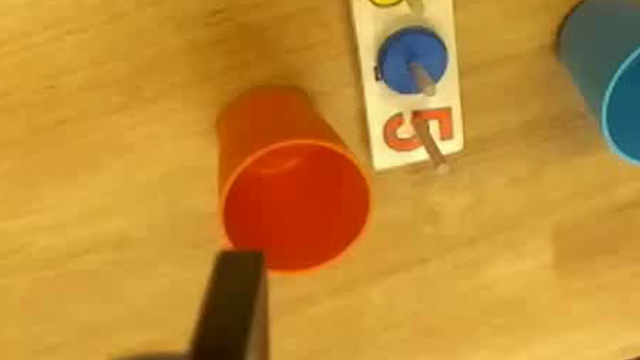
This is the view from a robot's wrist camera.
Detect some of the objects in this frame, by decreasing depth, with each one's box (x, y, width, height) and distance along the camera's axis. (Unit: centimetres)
orange cup: [217, 86, 154, 186]; 59.5 cm
blue disc: [377, 26, 72, 69]; 55.8 cm

